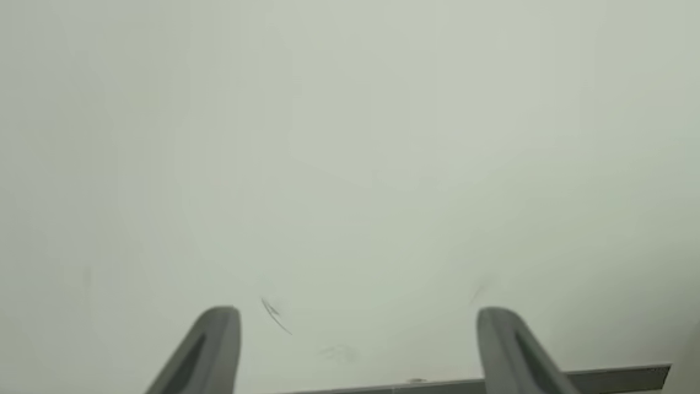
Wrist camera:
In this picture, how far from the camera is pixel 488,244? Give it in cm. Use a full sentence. In this image, the depth of pixel 488,244 is roughly 75.8 centimeters.
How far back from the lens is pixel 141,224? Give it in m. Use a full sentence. Pixel 141,224 lies at roughly 0.682 meters from the camera.
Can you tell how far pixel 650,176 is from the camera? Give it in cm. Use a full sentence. In this image, the depth of pixel 650,176 is roughly 74.8 centimeters.
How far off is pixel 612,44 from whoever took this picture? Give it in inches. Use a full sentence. Relative to the camera, pixel 612,44 sits at a depth of 26.3 inches.
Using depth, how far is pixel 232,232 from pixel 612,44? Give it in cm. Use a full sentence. The distance separating pixel 232,232 and pixel 612,44 is roughly 47.6 centimeters.
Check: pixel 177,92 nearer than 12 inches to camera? No
